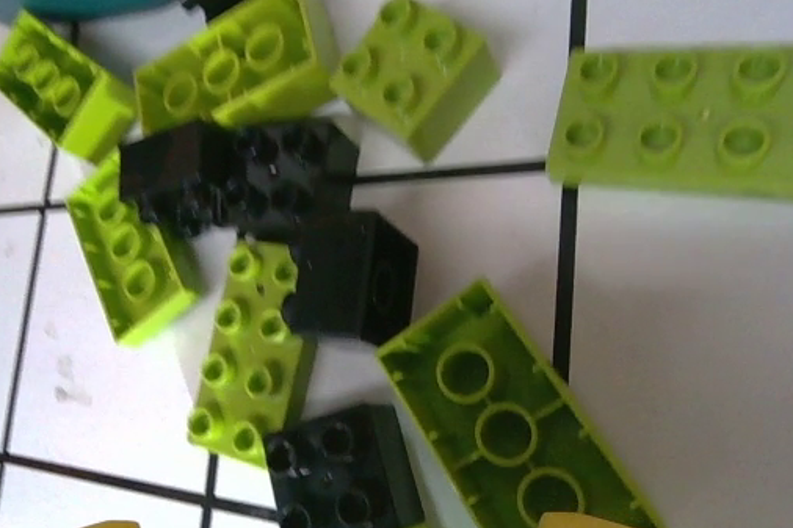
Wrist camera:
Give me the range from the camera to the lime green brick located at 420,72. Approximately 15.8 cm.
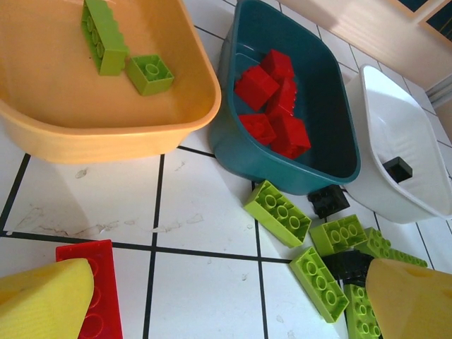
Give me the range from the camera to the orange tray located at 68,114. Approximately 22.8 cm.
